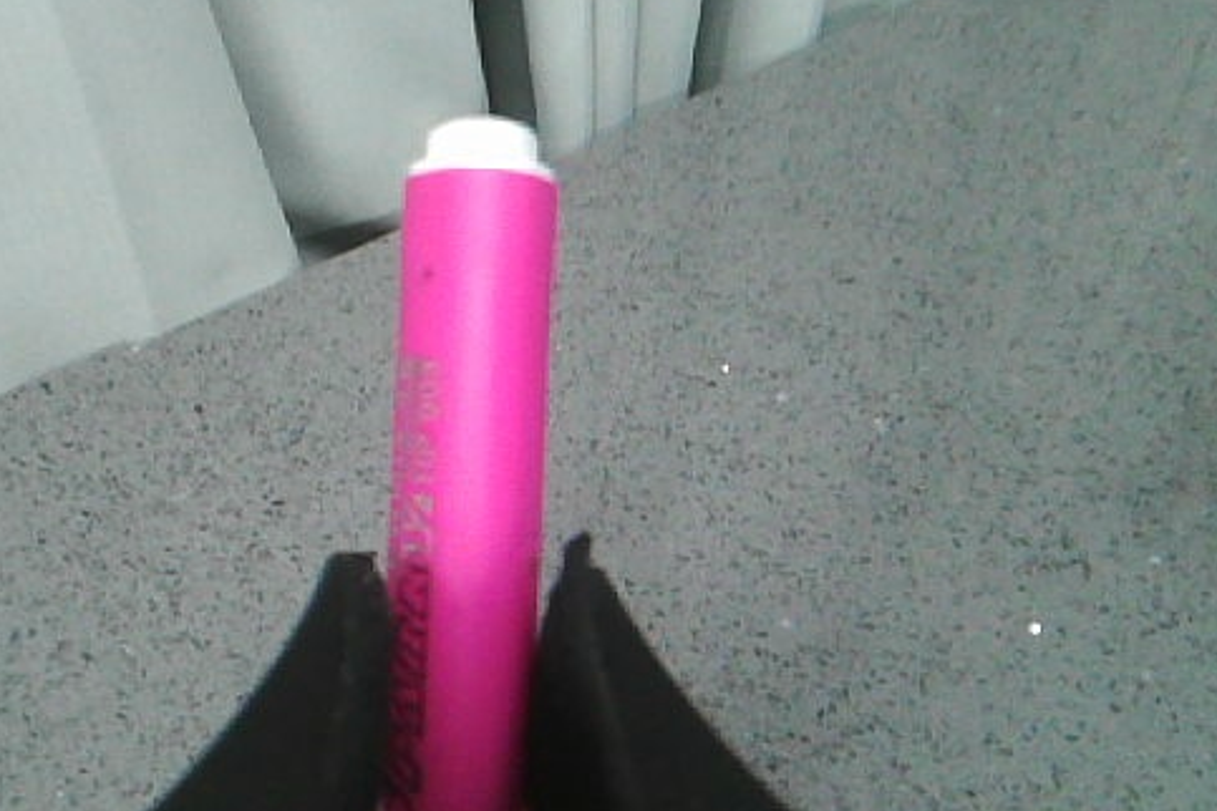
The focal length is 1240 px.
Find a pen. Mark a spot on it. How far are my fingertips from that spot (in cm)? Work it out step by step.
Where the fingertips would meet: at (465, 653), depth ≈ 11.6 cm
Pen: at (477, 424), depth ≈ 10.1 cm
Forward = object depth - fingertip depth = 10.1 - 11.6 = -1.5 cm
Right of the fingertips ≈ 0.1 cm
Down from the fingertips ≈ -2.3 cm
Total distance = √(forward² + right² + down²) = √((-1.5)² + 0.1² + (-2.3)²) = 2.7 cm
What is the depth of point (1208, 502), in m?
0.33
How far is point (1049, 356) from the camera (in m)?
0.38
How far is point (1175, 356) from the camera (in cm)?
37.5
